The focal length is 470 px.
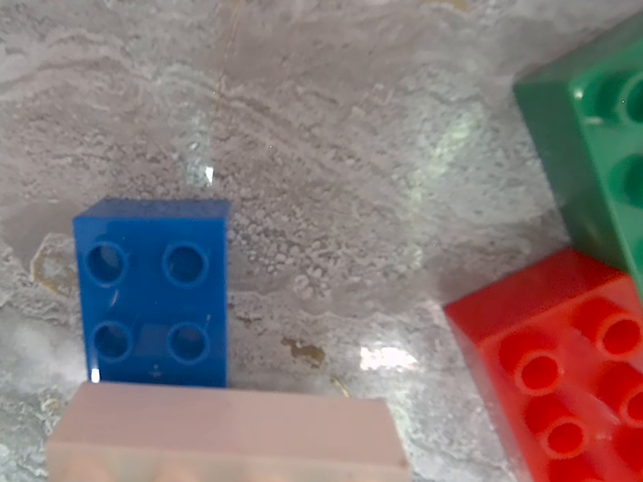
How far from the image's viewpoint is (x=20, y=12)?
93 mm

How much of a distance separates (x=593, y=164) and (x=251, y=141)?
0.067 m

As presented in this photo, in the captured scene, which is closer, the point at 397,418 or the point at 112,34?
the point at 112,34

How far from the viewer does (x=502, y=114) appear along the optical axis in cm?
11.6

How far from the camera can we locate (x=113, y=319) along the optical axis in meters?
0.091

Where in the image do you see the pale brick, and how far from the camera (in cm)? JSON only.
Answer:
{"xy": [230, 446], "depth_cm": 8.0}

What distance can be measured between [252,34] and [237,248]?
4.5 cm

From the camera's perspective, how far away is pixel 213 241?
9.3 cm

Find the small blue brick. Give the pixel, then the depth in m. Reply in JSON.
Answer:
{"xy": [154, 293], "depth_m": 0.093}

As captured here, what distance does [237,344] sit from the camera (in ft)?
0.395

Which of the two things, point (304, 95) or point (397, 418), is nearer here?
point (304, 95)

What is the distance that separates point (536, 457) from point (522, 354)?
0.028 metres

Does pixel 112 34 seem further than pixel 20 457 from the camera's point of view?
No

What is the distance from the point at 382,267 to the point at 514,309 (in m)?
0.029

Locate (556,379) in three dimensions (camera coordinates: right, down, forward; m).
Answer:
(0.045, 0.026, 0.106)

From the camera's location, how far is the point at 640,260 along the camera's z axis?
10.8 cm

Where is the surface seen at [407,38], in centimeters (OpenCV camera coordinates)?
(1.7, -4.0, 10.9)

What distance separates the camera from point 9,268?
4.17 inches

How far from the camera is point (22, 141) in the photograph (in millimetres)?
99
